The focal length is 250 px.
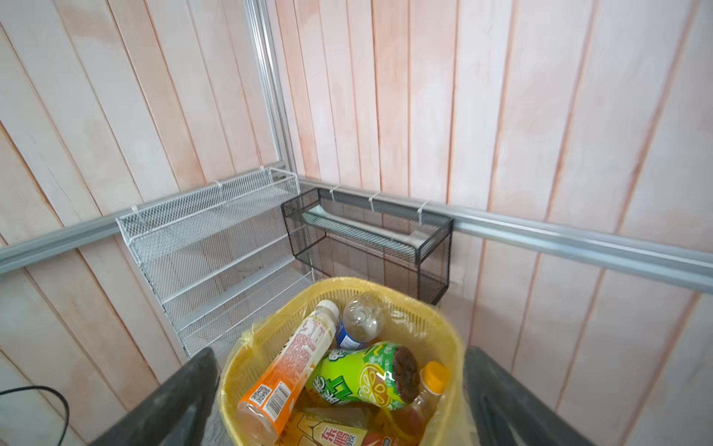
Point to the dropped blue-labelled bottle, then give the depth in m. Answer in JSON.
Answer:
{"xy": [357, 326], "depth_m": 0.389}

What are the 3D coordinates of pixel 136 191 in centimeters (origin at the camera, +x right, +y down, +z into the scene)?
(-39.4, -4.9, 48.3)

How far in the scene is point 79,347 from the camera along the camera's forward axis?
0.464 m

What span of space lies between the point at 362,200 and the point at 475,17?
0.313m

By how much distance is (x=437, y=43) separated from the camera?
0.366 m

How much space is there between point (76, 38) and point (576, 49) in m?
0.698

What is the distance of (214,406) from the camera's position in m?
0.542

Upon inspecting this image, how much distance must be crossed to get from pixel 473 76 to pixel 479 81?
0.011 meters

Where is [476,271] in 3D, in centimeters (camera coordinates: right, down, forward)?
(25.3, 9.2, 45.8)

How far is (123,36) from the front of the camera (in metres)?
0.429

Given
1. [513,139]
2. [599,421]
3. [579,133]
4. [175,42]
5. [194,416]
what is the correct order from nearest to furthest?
[194,416]
[579,133]
[513,139]
[599,421]
[175,42]

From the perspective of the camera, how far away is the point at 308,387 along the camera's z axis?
355 mm

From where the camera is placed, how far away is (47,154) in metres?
0.396

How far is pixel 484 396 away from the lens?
0.274ft

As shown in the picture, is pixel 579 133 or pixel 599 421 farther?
pixel 599 421

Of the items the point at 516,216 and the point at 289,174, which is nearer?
the point at 516,216

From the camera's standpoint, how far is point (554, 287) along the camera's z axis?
375mm

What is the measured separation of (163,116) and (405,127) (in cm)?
46.7
